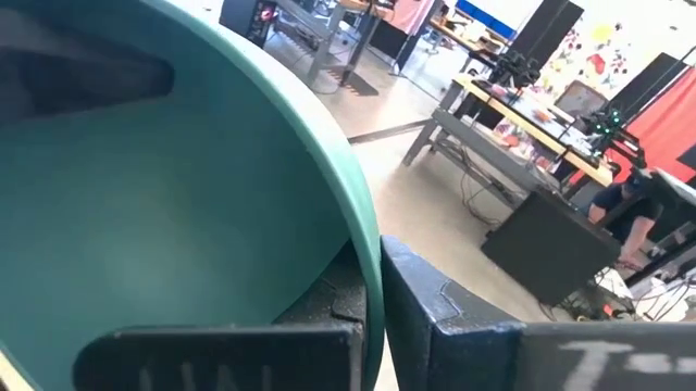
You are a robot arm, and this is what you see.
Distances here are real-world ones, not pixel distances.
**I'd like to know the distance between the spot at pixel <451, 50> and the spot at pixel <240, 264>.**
around 6.17 m

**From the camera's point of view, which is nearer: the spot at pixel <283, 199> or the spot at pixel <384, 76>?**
the spot at pixel <283, 199>

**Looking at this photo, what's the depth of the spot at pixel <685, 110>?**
around 3.14 m

